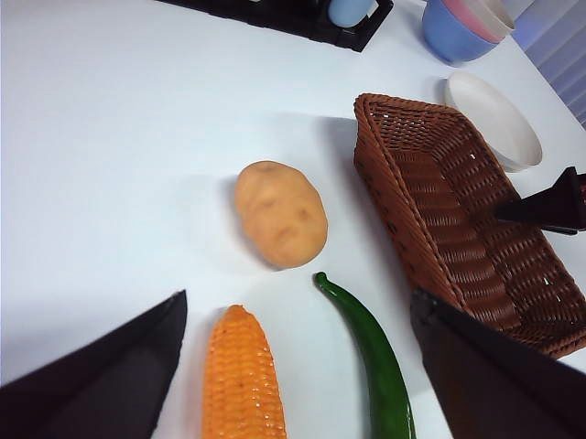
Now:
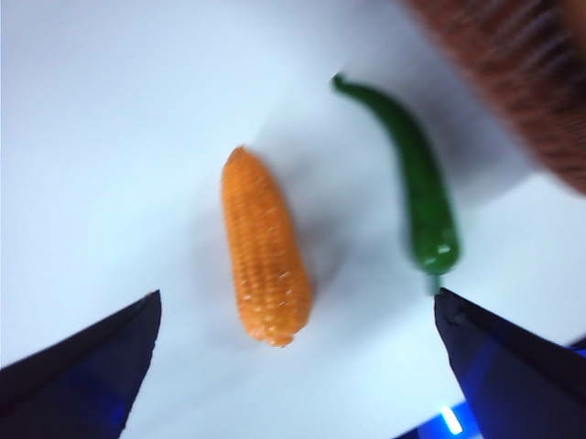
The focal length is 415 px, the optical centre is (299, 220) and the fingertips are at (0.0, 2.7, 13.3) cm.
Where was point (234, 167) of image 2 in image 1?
[232, 321]
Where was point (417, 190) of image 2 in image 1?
[386, 398]
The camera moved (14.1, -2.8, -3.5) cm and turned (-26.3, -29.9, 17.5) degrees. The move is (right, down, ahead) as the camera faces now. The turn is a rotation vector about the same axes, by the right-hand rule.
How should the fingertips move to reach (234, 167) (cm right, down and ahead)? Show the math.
In image 1: (232, 321)
Lens distortion: small
Corrected for the turn = (232, 321) rotated by (26.3, 29.9, -17.5) degrees = (462, 106)
Disparity in x = 462 - 234 = 228 px
Pixels from centre = 462 - 299 = 163 px
Depth = (focal length × move right - pixels from centre × move ahead) / disparity = (415 × 14.1 - 163 × (-3.5)) / 228 = (5851.5 - (-570.5)) / 228 = 6422 / 228 = 28.2 cm
Right of the camera = (x - centre x) × depth / focal length = (234 - 299) × 28.2 / 415 = -4.4 cm
Down from the camera = (y - centre y) × depth / focal length = (167 - 220) × 28.2 / 415 = -3.6 cm
From the fingertips = (right, down, depth) - fingertips = (-4.4, -3.6, 28.2) - (0.0, 2.7, 13.3) = (-4.4, -6.3, 14.9) cm
Between the fingers? no
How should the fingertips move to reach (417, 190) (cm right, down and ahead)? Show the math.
In image 1: (386, 398)
Lens distortion: small
Corrected for the turn = (386, 398) rotated by (26.3, 29.9, -17.5) degrees = (685, 138)
Disparity in x = 685 - 417 = 268 px
Pixels from centre = 685 - 299 = 386 px
Depth = (focal length × move right - pixels from centre × move ahead) / disparity = (415 × 14.1 - 386 × (-3.5)) / 268 = (5851.5 - (-1351)) / 268 = 7202.5 / 268 = 26.9 cm
Right of the camera = (x - centre x) × depth / focal length = (417 - 299) × 26.9 / 415 = 7.6 cm
Down from the camera = (y - centre y) × depth / focal length = (190 - 220) × 26.9 / 415 = -1.9 cm
From the fingertips = (right, down, depth) - fingertips = (7.6, -1.9, 26.9) - (0.0, 2.7, 13.3) = (7.6, -4.6, 13.6) cm
Between the fingers? no
